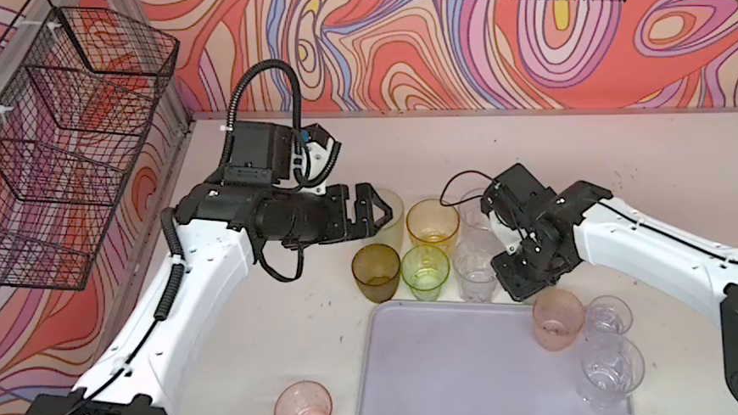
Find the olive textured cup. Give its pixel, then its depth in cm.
(377, 266), 97.5 cm
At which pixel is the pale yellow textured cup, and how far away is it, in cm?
(392, 233), 94.5 cm
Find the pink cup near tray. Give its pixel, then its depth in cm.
(303, 412), 86.1 cm
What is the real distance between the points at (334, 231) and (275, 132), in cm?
13.9
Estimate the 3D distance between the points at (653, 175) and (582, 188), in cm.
49.7
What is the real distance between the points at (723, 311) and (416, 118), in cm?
84.1
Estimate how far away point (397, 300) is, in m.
0.97
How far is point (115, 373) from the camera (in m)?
0.44
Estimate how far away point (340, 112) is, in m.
1.26
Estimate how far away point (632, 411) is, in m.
0.86
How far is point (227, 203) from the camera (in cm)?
57.7
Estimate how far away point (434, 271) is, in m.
0.98
